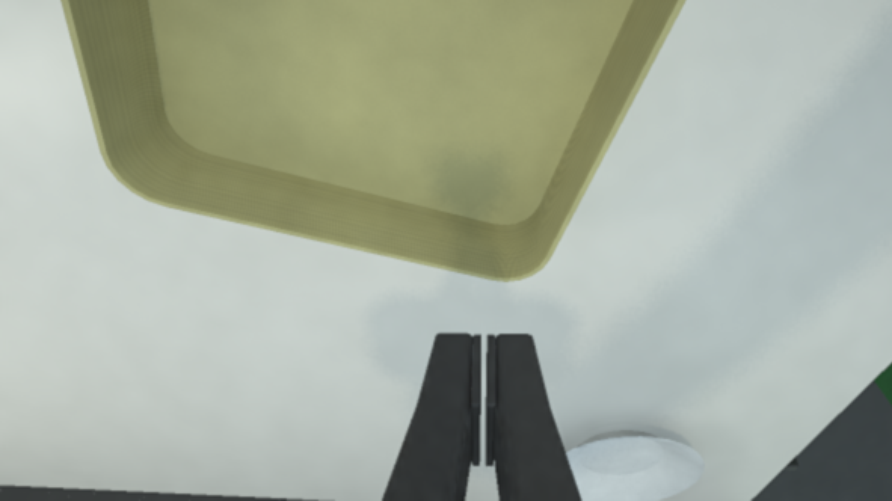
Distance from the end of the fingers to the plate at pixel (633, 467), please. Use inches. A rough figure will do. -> 17 inches in a straight line.
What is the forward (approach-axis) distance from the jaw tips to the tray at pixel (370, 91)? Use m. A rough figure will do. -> About 0.16 metres along the axis.
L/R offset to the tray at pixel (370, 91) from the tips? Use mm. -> Maybe 57 millimetres to the left.
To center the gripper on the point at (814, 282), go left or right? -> Right, no doubt.
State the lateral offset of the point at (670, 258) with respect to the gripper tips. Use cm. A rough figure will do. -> Looks like 12 centimetres to the right.
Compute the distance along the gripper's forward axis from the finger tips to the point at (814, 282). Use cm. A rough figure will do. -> About 16 centimetres.
